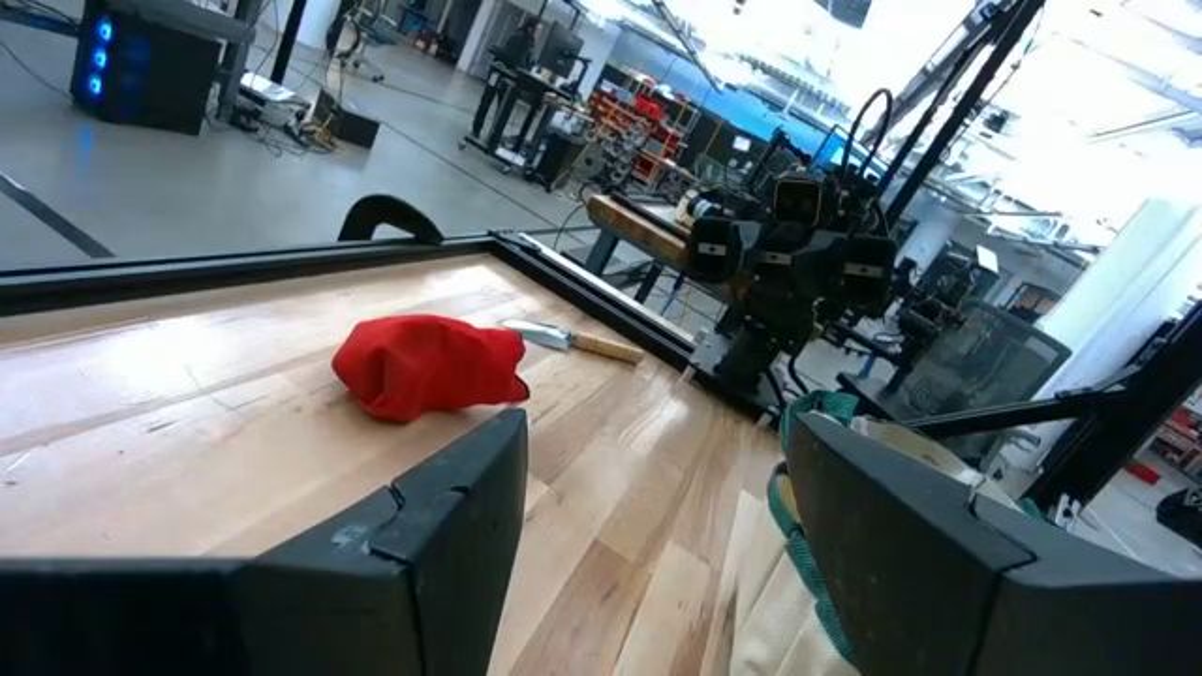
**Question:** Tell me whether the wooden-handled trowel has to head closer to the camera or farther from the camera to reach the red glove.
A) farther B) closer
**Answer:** B

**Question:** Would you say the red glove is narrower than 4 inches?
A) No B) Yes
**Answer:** B

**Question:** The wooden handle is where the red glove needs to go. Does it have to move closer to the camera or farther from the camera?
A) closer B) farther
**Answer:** B

